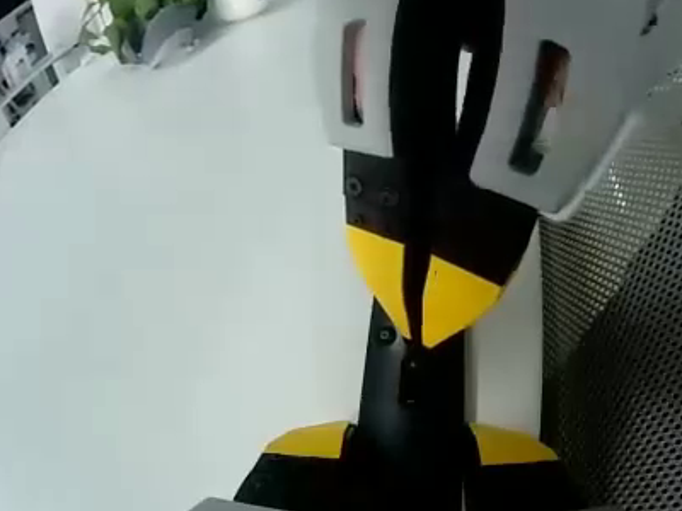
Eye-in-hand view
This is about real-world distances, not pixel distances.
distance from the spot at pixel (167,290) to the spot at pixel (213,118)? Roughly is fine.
177 mm
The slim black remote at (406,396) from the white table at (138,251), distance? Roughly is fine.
187 mm
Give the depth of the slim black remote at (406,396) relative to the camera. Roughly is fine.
116 mm
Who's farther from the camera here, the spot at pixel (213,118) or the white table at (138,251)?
the spot at pixel (213,118)
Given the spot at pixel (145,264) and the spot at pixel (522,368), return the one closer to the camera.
the spot at pixel (522,368)
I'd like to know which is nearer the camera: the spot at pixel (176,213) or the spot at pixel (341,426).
the spot at pixel (341,426)
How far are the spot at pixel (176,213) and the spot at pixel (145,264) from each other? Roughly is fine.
41 mm
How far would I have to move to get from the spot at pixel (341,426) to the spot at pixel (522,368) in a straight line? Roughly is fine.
77 mm
